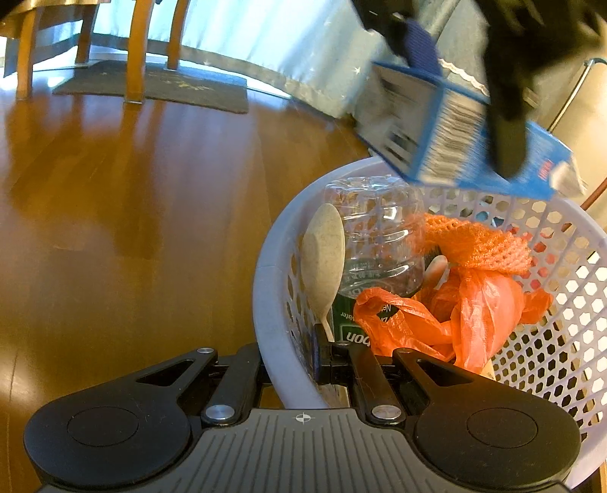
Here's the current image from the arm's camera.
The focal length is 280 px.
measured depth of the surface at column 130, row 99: 19.3 in.
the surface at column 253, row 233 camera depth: 14.3 in.
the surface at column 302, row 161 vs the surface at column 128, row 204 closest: The surface at column 128, row 204.
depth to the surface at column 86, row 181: 11.7 in.
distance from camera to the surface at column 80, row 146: 13.2 in.
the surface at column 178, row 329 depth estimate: 9.3 in.
